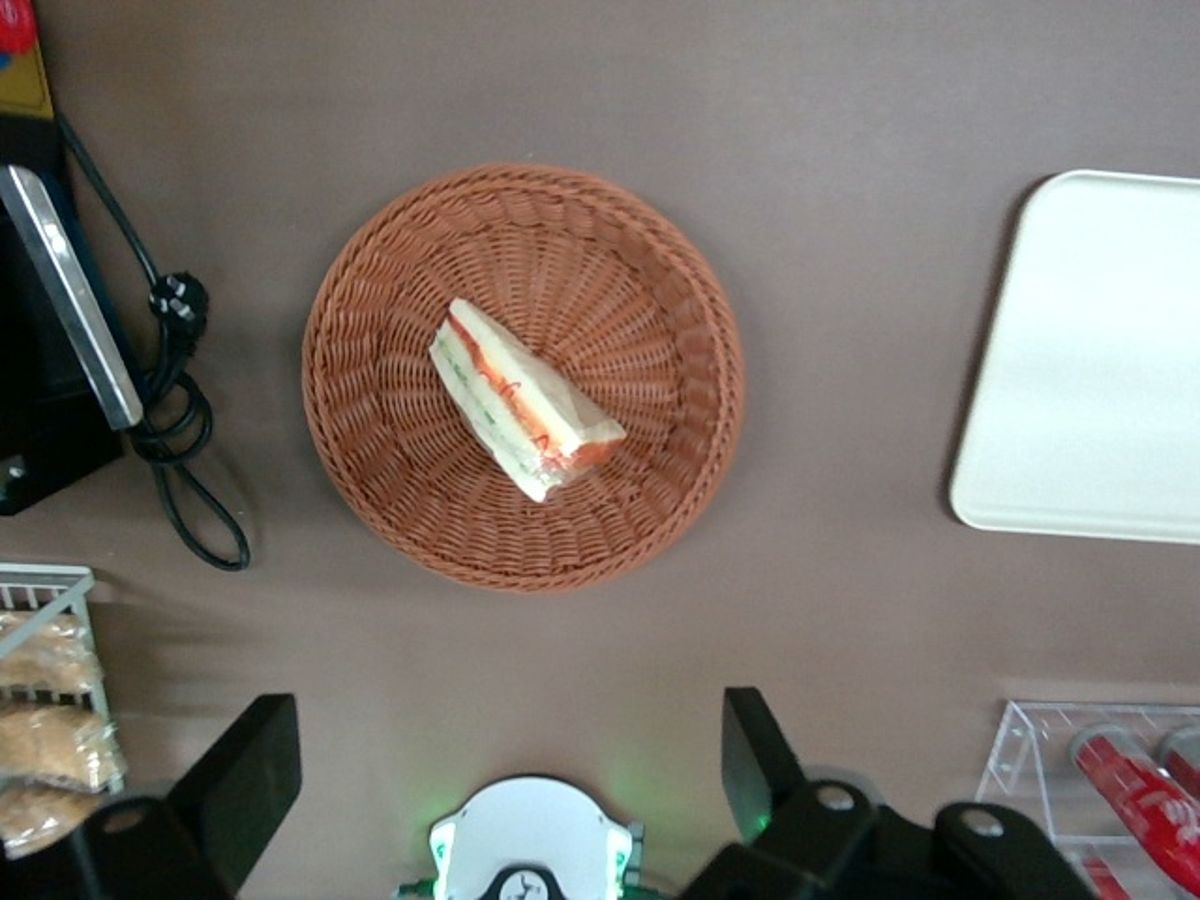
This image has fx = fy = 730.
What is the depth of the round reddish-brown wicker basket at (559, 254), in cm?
48.4
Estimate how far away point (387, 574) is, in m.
0.591
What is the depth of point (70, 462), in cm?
48.1
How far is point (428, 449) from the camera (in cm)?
54.3
